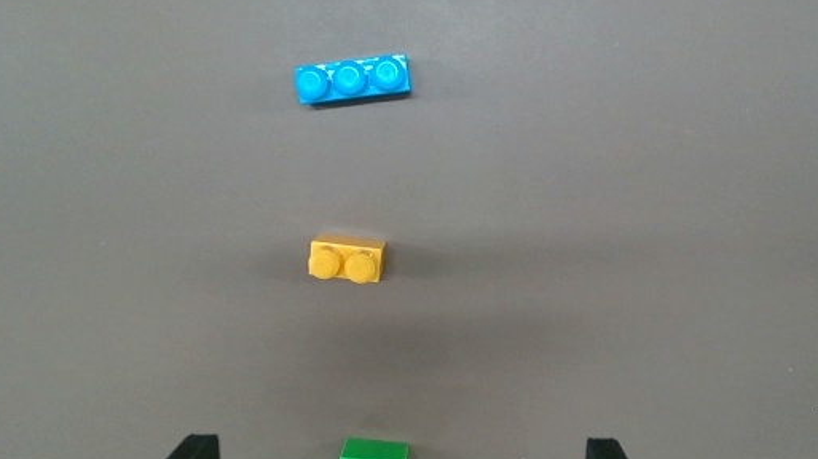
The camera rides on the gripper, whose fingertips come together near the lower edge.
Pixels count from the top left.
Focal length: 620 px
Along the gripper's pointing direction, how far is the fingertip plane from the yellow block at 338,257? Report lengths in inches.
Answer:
In the pointing direction, the distance still to close between the jaws and the yellow block at 338,257 is 14.7 in.
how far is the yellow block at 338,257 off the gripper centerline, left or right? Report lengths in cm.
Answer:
Seen from the wrist camera, the yellow block at 338,257 is offset from the fingertips by 8.2 cm left.
